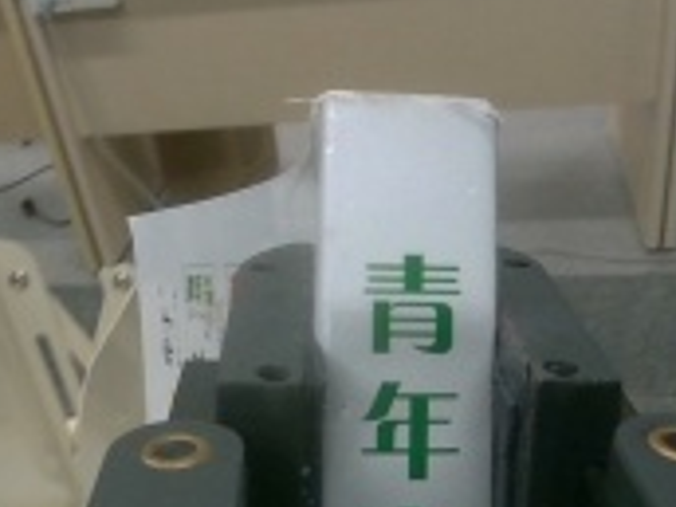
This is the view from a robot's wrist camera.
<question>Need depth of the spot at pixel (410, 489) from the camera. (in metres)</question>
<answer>0.086 metres</answer>
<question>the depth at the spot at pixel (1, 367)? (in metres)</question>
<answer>0.393 metres</answer>
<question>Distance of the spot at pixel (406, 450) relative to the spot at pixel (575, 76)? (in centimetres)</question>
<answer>155.2 centimetres</answer>
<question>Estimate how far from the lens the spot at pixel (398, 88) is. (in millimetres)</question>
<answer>1591 millimetres</answer>
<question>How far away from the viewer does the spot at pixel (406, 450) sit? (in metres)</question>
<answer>0.086 metres</answer>
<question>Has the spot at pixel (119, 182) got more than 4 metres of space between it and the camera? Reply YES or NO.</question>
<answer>NO</answer>
